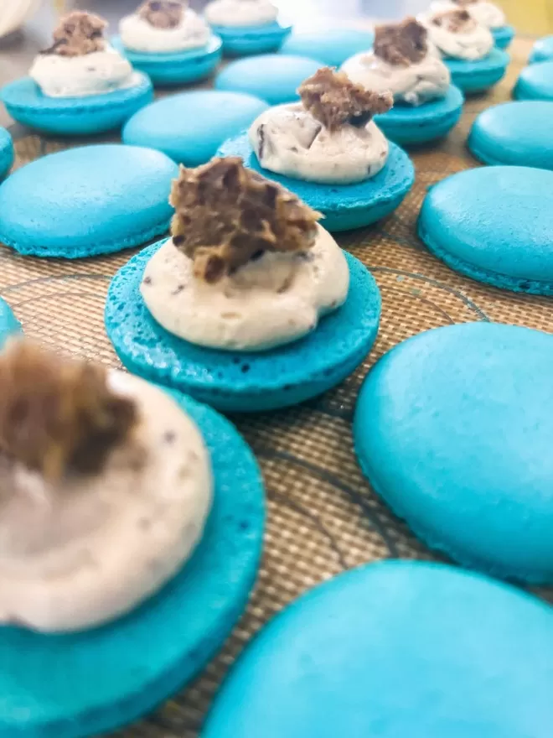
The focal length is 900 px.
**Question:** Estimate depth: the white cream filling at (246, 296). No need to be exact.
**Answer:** Approximately 15 centimetres.

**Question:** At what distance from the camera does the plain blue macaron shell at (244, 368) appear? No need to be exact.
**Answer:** Approximately 15 centimetres.

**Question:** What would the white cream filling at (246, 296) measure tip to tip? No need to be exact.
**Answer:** Approximately 3 centimetres.

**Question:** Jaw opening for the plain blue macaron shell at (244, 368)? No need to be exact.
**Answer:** Approximately 4 centimetres.

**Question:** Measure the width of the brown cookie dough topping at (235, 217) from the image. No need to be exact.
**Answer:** Approximately 2 centimetres.

